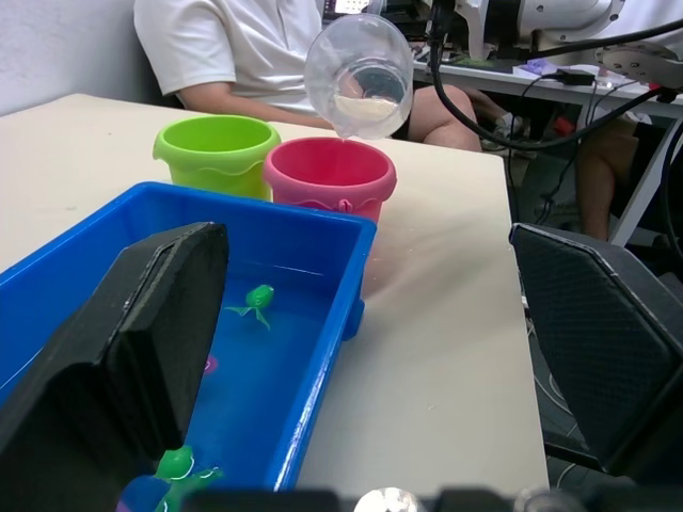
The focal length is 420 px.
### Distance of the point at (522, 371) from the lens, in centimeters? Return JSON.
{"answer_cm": 29.4}

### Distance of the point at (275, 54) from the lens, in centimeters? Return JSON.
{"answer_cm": 91.2}

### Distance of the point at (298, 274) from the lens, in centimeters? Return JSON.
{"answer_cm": 32.0}

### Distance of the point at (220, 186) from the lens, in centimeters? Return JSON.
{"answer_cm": 36.2}

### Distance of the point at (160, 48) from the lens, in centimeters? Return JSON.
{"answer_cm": 79.1}

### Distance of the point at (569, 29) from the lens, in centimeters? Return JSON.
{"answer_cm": 30.1}

